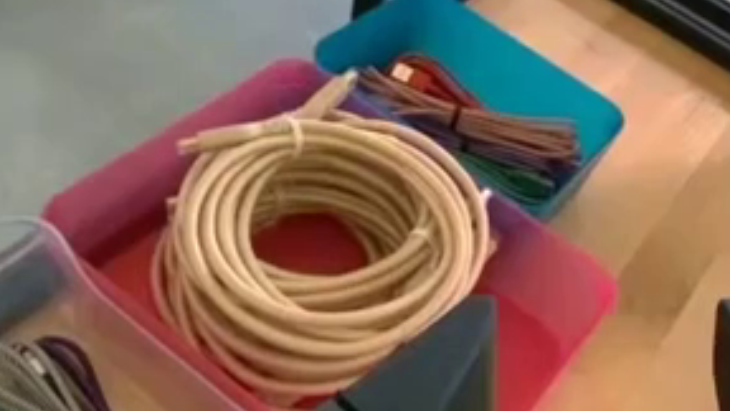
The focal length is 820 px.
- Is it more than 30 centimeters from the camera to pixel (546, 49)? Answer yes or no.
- yes
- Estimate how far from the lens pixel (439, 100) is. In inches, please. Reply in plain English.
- The distance between the lens and pixel (439, 100) is 21.3 inches.
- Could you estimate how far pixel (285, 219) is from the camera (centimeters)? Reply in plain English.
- Along the camera's viewing axis, pixel (285, 219) is 51.1 centimeters out.
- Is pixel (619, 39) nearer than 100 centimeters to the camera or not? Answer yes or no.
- yes
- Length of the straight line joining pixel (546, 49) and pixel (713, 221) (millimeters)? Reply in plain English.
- From pixel (546, 49) to pixel (713, 221) it is 205 millimeters.
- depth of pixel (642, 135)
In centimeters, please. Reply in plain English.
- Looking through the camera, pixel (642, 135) is about 62.7 centimeters away.
